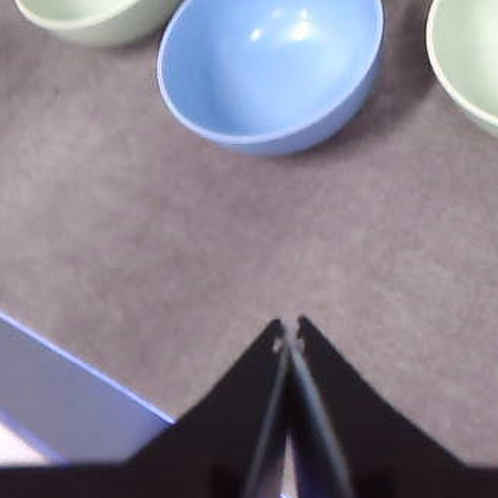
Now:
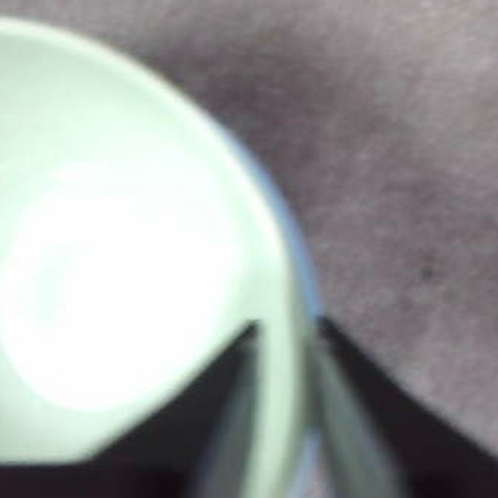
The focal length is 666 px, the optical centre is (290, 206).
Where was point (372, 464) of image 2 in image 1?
on the gripper
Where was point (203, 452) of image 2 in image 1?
on the gripper
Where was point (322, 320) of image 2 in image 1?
on the gripper
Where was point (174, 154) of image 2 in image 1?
out of view
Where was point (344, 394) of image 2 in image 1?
on the gripper
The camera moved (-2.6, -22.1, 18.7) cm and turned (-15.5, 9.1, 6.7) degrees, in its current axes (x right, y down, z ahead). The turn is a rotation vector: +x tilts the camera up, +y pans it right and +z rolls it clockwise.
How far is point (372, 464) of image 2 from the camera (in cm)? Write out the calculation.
Same point in image 1: it moves with the camera, so can't triangulate
Depth by eye ≈ 8.6 cm
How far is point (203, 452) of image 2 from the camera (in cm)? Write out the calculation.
Same point in image 1: it moves with the camera, so can't triangulate
Depth by eye ≈ 8.2 cm
